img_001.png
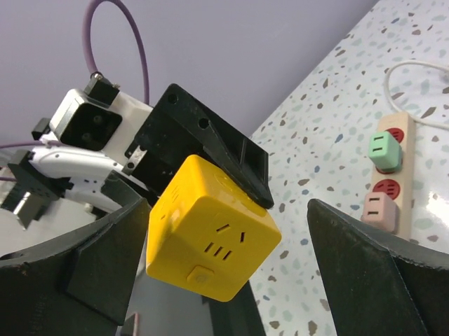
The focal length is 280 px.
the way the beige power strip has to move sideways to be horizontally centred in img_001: left.
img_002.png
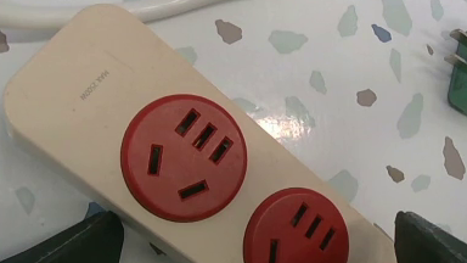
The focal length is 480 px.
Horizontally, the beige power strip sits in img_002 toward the left.
